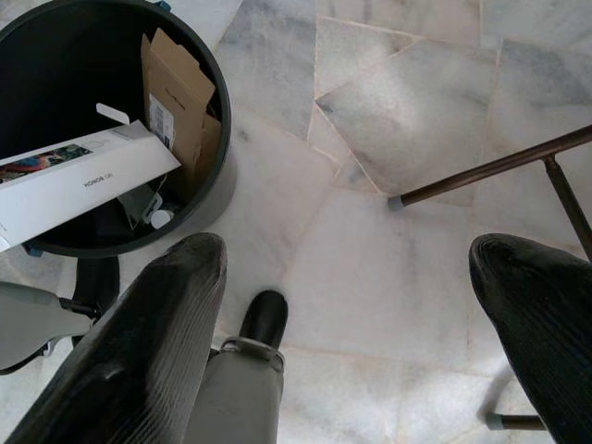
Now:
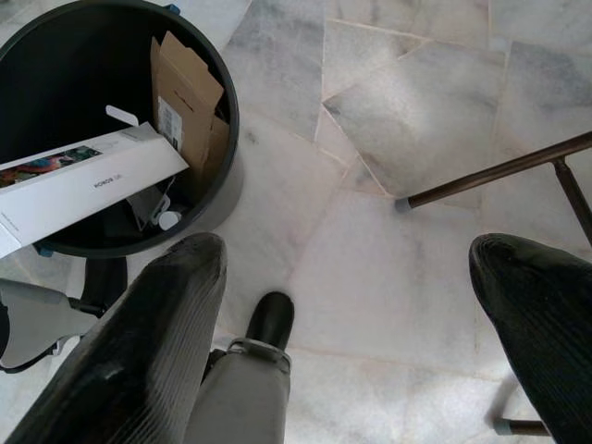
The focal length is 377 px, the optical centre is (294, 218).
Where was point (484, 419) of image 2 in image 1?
[476, 415]
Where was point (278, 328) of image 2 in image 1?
[272, 327]
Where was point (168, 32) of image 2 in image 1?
[159, 29]
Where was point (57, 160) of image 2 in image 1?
[46, 159]
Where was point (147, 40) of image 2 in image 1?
[138, 37]
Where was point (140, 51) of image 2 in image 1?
[130, 48]
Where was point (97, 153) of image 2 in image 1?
[87, 151]
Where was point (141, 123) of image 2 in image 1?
[132, 121]
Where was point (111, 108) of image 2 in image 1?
[101, 106]
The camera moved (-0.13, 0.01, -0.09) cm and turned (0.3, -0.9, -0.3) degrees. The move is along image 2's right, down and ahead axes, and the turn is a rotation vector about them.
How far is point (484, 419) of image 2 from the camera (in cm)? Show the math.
Match in image 1: (476, 415)
Lens distortion: small
With the camera's turn undone = (476, 415) rotated by (-0.3, 0.9, 0.3) degrees = (483, 420)
Shift in x = 483 - 484 = -1 px, too small to triangulate
Depth: about 66.0 cm
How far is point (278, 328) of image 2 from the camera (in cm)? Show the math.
Match in image 1: (272, 327)
Lens distortion: small
With the camera's turn undone = (272, 327) rotated by (-0.3, 0.9, 0.3) degrees = (277, 329)
Shift in x = 277 - 278 = -1 px, too small to triangulate
Depth: about 62.0 cm
